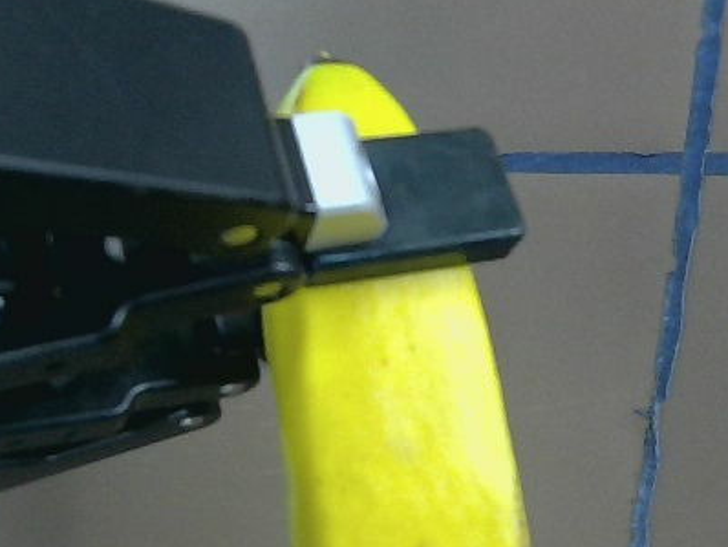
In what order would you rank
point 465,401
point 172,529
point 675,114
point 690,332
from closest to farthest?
point 465,401, point 690,332, point 675,114, point 172,529

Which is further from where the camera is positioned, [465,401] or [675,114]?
[675,114]

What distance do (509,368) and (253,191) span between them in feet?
0.982

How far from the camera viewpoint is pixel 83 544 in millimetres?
481

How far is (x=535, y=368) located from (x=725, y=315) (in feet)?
0.269

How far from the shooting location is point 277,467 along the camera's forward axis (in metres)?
0.434

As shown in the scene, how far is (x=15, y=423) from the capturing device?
130 mm

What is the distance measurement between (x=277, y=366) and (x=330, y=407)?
0.50 inches

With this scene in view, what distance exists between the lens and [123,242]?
114 mm

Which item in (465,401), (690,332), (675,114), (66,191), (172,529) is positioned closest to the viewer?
(66,191)

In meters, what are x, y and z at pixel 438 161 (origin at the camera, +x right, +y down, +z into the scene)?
(0.011, -0.017, 0.132)

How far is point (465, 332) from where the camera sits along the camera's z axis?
0.419 feet

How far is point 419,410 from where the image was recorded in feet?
0.405

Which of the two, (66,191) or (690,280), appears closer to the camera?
(66,191)

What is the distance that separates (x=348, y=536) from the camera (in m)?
0.119

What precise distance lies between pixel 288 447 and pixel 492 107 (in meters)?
0.323

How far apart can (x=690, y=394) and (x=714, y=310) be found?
36 mm

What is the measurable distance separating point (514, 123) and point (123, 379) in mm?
314

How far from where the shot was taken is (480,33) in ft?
1.428

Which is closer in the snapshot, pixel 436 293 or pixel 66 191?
pixel 66 191

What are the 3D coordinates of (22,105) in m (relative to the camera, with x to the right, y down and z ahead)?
(-0.037, -0.018, 0.092)

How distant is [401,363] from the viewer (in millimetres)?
125

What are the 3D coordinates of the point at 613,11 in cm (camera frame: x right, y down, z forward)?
(11.6, -12.1, 40.6)
